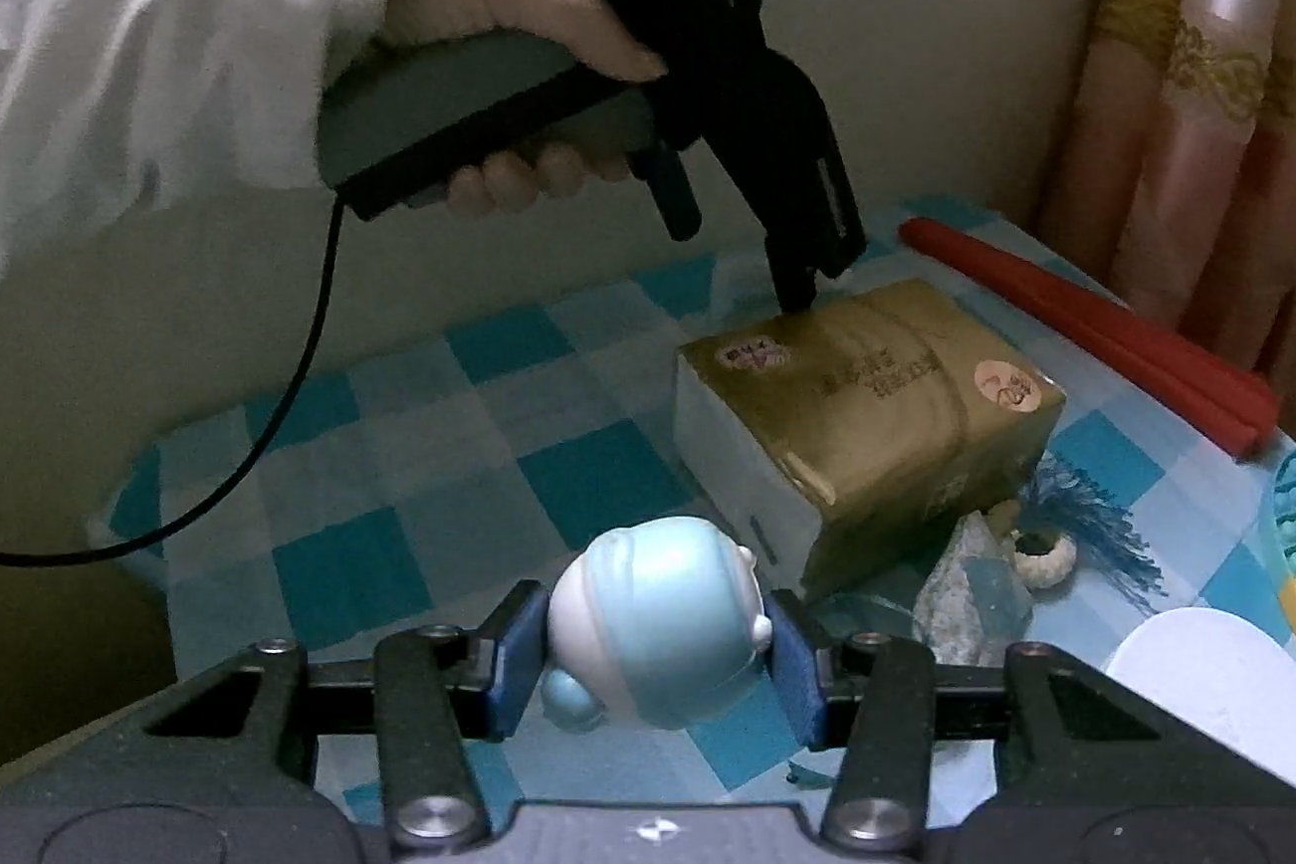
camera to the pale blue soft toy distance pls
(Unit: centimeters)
12.3
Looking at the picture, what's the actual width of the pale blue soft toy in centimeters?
4.0
